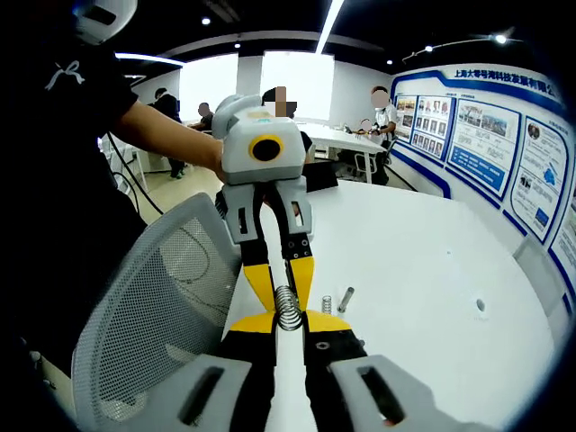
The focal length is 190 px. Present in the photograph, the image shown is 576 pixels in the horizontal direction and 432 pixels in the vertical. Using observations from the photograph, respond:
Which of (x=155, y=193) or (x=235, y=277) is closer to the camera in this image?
(x=235, y=277)

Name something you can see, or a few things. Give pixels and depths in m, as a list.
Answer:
- short metal pin (346, 299): 0.281 m

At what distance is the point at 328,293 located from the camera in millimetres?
333

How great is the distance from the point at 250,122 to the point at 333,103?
4.703m

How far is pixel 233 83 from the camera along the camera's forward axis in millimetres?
3580

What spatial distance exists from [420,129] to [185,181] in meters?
4.235

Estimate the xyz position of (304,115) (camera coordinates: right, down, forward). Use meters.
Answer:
(0.317, -2.573, 4.046)

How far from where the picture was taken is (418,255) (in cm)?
43.0

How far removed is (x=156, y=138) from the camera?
0.242 meters

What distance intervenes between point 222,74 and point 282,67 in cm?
148.7

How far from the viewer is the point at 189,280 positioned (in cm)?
28.1

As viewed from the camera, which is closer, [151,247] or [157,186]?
[151,247]

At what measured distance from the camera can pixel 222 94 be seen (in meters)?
3.739

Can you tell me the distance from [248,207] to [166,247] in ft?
0.599

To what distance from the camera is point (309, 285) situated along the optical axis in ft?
0.495

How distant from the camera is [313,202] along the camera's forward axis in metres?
0.631

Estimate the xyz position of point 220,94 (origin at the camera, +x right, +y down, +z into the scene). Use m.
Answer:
(-1.789, -3.228, 3.721)

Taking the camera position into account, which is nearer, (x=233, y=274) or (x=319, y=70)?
(x=233, y=274)
